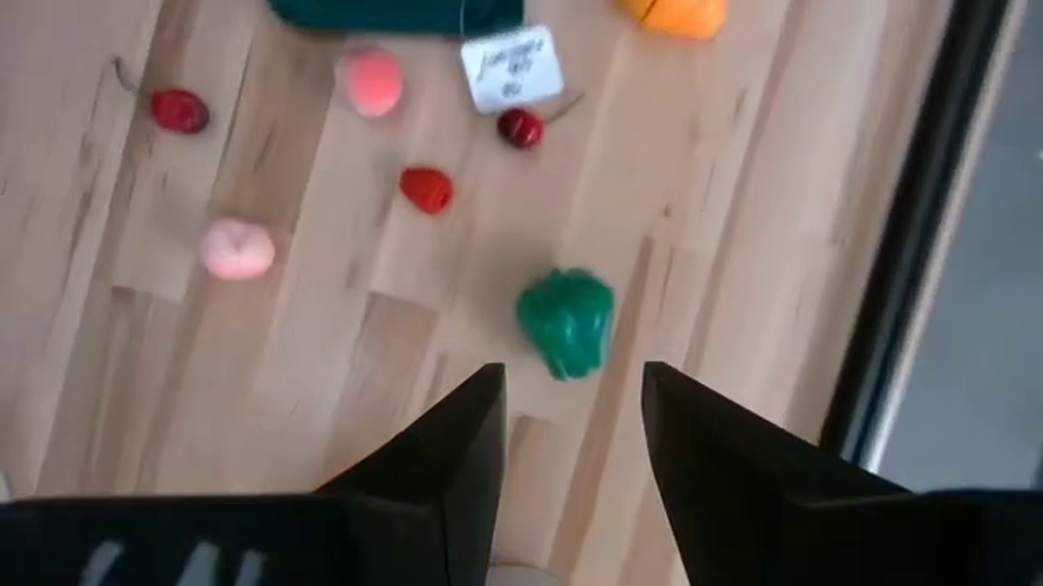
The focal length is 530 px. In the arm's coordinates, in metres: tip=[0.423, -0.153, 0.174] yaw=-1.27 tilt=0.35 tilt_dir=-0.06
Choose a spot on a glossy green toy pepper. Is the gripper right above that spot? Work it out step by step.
Glossy green toy pepper: pixel (566, 303)
Spot straight below the gripper: (509, 317)
Offset right in the picture ≈ 0.023 m
Offset up in the picture ≈ 0.010 m
Picture right, in the arm's axes = (cos(yaw), sin(yaw)) = (cos(-1.27), sin(-1.27)) = (0.296, -0.955)
Picture up, in the arm's axes = (-sin(yaw), cos(yaw)) = (0.955, 0.296)
Move = offset right * picture right + offset up * picture up = 0.023 * (0.296, -0.955) + 0.010 * (0.955, 0.296) = (0.016, -0.019) m
Target = tip + move = (0.423, -0.153) + (0.016, -0.019) = (0.439, -0.172) m
Length of the move = sqrt(0.016^2 + (-0.019)^2) = 0.025 m
Lined up (within 0.02 m)? 0.025 >= 0.02, so no
